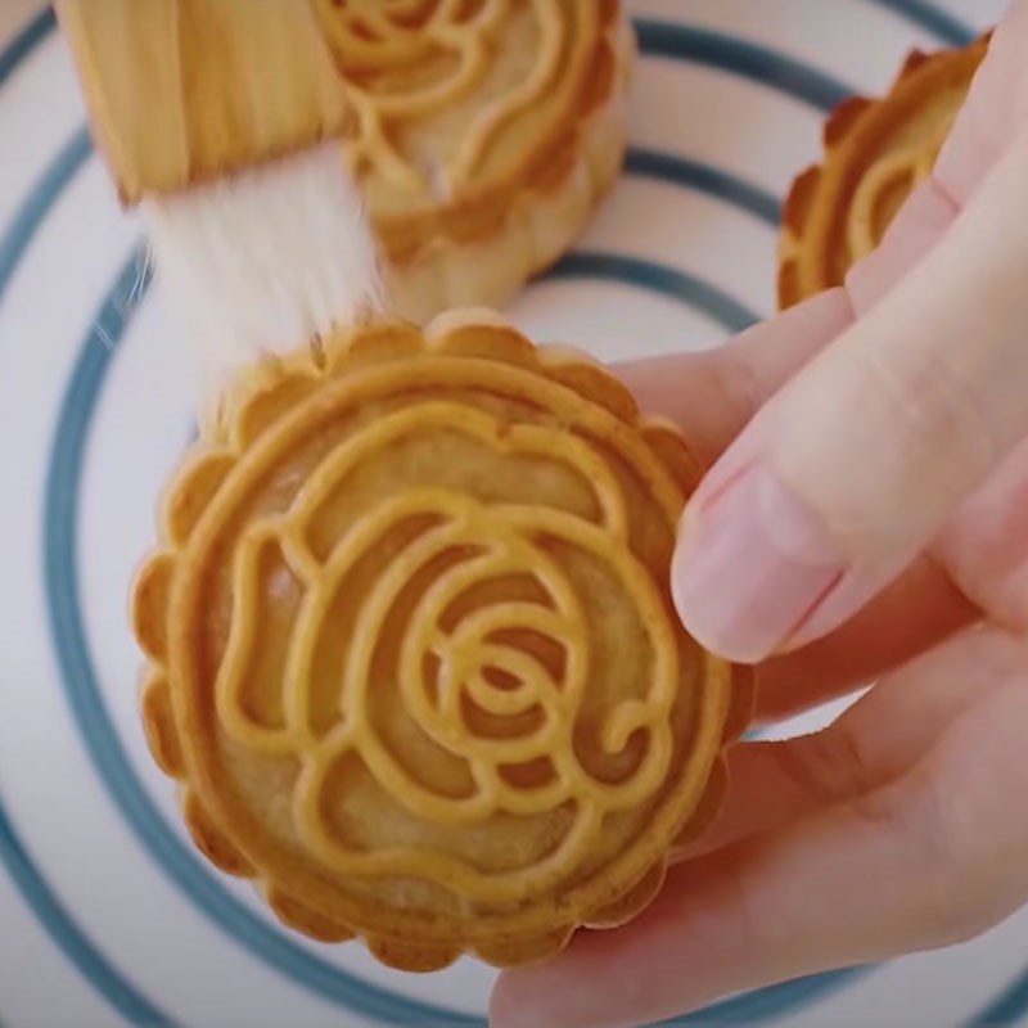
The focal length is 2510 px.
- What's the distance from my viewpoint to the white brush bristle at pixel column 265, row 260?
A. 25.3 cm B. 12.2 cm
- A
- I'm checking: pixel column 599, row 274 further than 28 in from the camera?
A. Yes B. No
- B
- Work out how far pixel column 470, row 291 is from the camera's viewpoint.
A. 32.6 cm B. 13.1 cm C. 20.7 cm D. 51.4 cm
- A
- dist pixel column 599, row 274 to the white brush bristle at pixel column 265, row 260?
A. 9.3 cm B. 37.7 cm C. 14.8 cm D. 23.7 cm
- A
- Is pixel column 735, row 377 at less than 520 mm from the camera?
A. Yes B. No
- A
